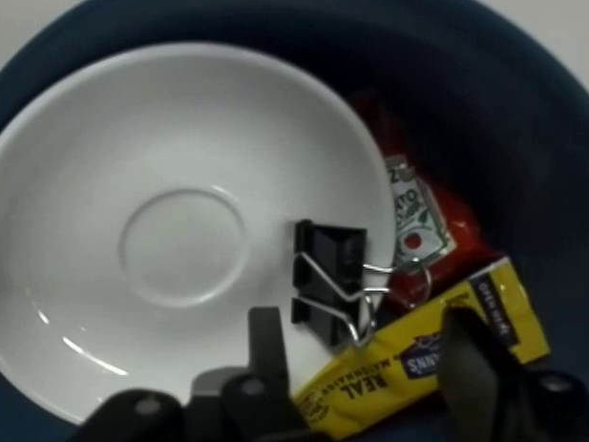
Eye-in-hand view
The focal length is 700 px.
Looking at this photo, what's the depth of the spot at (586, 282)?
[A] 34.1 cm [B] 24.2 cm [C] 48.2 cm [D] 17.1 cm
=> [D] 17.1 cm
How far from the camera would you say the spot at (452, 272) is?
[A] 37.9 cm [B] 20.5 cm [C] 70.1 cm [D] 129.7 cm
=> [B] 20.5 cm
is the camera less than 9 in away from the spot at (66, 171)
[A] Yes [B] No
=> [A] Yes
